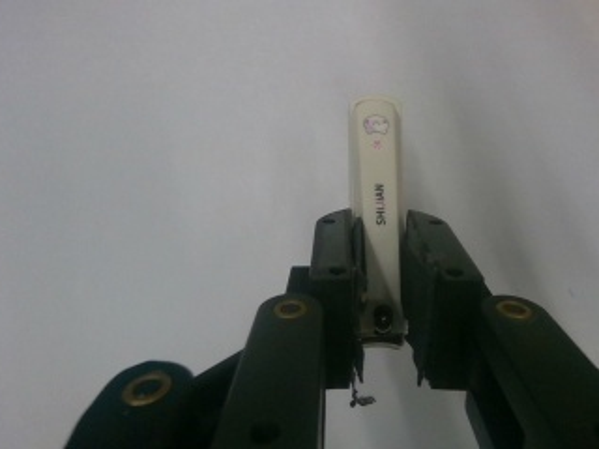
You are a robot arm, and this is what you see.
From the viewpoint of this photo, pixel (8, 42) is 19.6 cm away.
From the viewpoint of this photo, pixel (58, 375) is 15.4 cm away.
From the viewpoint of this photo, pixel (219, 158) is 17.3 cm away.
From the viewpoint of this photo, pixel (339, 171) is 16.7 cm away.
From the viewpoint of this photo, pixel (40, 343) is 15.8 cm away.
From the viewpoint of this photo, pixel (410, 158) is 16.7 cm away.
